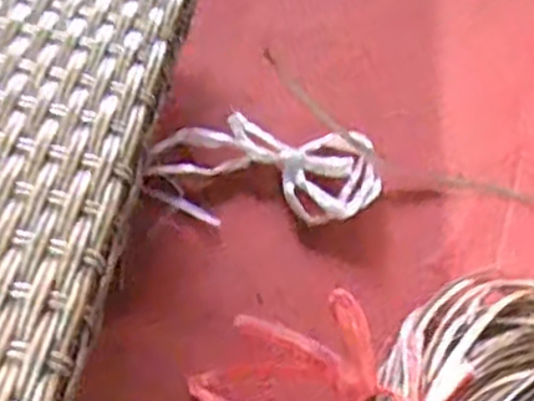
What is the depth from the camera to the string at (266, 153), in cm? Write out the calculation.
Opposite edges: (143, 171), (378, 172)
Actual size across the line of sight ≈ 24.9 cm
Size in pixels = √((378 - 143)² + (172 - 171)²) = 235 px
Focal length ≈ 850 px
Depth = focal length × actual size / size in pixels = 850 × 24.9 / 235 = 90.1 cm
